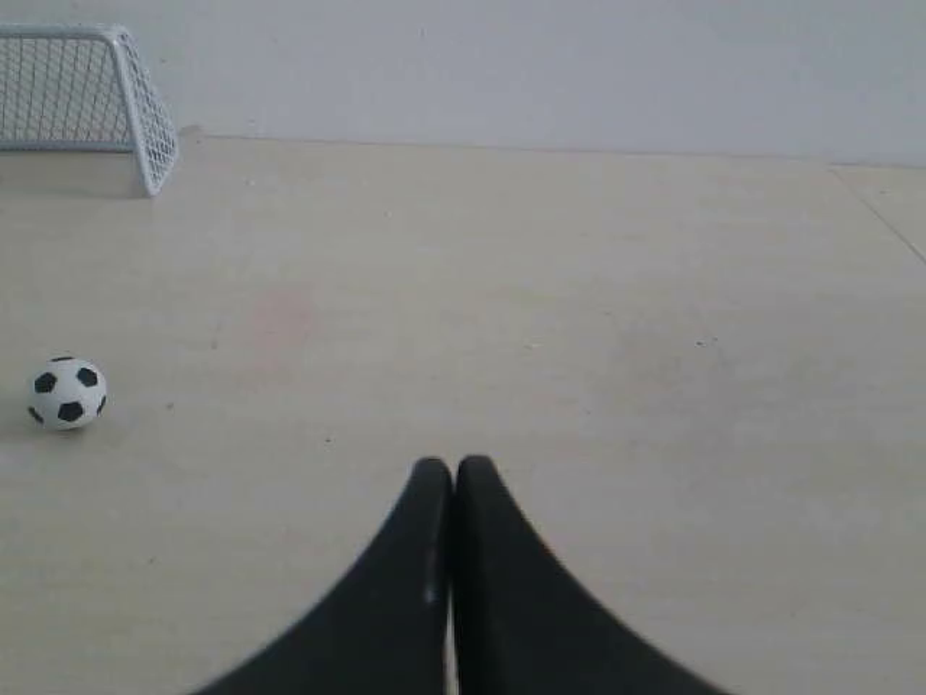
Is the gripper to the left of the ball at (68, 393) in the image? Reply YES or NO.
NO

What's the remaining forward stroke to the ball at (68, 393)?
20.8 cm

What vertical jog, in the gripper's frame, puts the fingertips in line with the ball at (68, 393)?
down 8.0 cm

